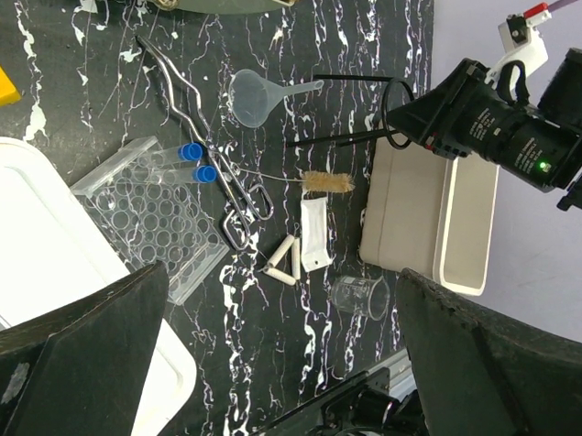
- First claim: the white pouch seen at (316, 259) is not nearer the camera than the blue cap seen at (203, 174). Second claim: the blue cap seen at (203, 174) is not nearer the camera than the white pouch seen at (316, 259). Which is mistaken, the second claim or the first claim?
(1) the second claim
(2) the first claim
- 1
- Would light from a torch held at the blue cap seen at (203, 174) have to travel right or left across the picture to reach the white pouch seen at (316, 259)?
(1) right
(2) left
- 1
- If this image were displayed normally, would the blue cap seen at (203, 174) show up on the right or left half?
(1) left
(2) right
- 1
